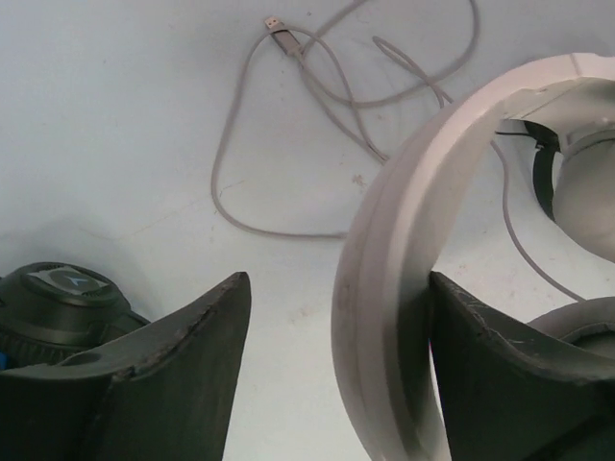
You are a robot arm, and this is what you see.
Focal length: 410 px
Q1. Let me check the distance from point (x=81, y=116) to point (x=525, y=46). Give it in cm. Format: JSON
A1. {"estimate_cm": 47.3}

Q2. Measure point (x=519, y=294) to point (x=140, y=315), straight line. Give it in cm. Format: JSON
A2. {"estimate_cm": 37.4}

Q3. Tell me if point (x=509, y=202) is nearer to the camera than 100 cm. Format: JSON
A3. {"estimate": true}

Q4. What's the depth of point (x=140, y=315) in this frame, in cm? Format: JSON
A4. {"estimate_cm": 40.7}

